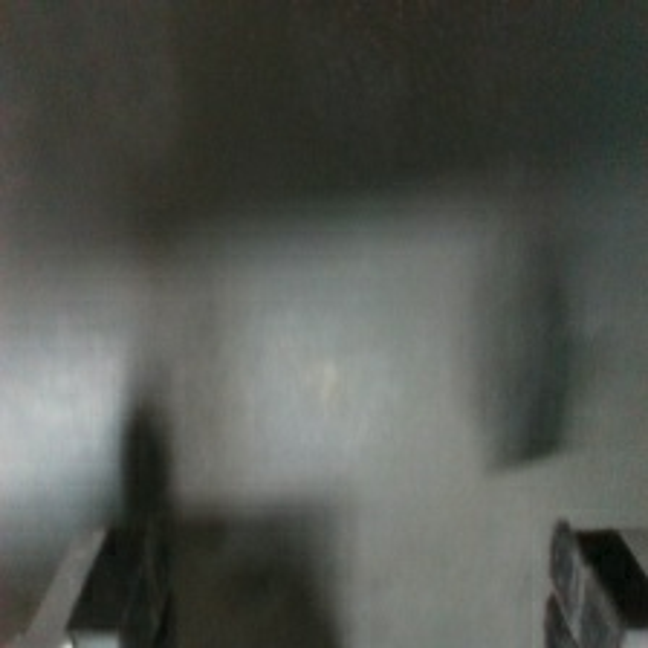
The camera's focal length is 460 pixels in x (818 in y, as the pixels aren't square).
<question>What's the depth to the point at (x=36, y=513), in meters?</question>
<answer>0.100 meters.</answer>
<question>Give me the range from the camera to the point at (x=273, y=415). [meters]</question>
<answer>0.098 meters.</answer>
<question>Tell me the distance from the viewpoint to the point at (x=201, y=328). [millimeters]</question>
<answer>92 millimeters.</answer>
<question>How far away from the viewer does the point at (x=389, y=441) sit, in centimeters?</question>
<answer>10.1 centimeters.</answer>
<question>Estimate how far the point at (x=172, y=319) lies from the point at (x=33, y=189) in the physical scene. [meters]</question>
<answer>0.028 meters.</answer>
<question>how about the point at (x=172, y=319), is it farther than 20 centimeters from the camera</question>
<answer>Nope.</answer>
